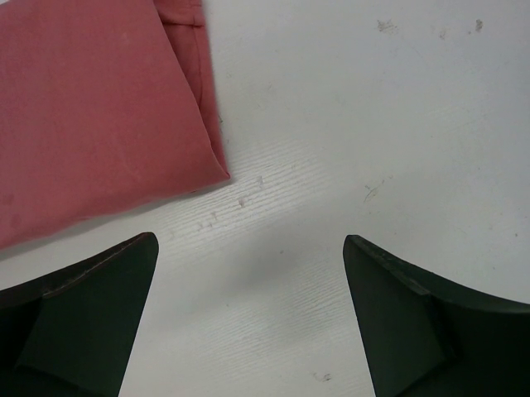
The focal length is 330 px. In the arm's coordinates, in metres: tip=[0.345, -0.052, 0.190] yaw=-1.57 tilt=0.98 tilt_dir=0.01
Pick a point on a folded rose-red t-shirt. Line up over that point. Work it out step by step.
Folded rose-red t-shirt: at (91, 116)
Spot straight below the gripper: (258, 237)
Error right in the picture ≈ -0.140 m
Error up in the picture ≈ 0.101 m
Picture right, in the arm's axes = (cos(yaw), sin(yaw)) = (cos(-1.57), sin(-1.57)) = (0.001, -1.000)
Picture up, in the arm's axes = (-sin(yaw), cos(yaw)) = (1.000, 0.001)
Move = error right × picture right + error up × picture up = -0.140 × (0.001, -1.000) + 0.101 × (1.000, 0.001) = (0.101, 0.140) m
Goal = tip + move = (0.345, -0.052) + (0.101, 0.140) = (0.446, 0.088) m
Length of the move = √(0.101² + 0.140²) = 0.173 m
Lined up to begin with (within 0.02 m)? 0.173 ≥ 0.02, so no
